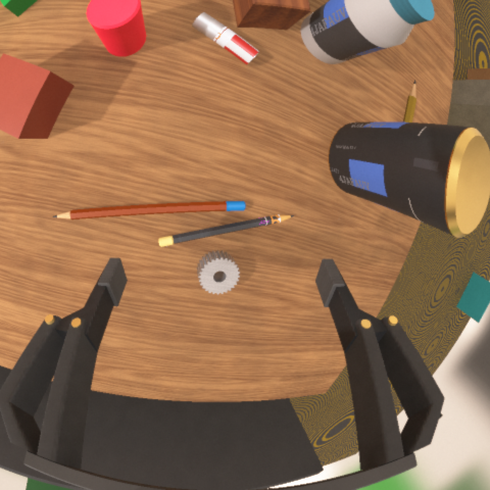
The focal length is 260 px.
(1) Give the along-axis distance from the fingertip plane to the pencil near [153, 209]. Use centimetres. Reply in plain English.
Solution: The along-axis distance from the fingertips to the pencil near [153, 209] works out to 5.9 centimetres.
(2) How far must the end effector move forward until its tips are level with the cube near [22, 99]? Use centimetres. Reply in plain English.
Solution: Along the tool axis, the cube near [22, 99] sits beyond the tool tip by 3.2 centimetres.
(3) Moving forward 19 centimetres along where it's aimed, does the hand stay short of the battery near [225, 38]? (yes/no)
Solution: No
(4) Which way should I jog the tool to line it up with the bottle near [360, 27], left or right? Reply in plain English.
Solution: The lateral correction needed for the bottle near [360, 27] is to the right.
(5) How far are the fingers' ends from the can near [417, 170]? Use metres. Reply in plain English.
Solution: The Euclidean distance from the gripper fingertips to the can near [417, 170] is 0.123 metres.
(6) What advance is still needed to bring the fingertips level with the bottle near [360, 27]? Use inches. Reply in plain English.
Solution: Along where the gripper points, the separation between its tips and the bottle near [360, 27] is 2.5 inches.
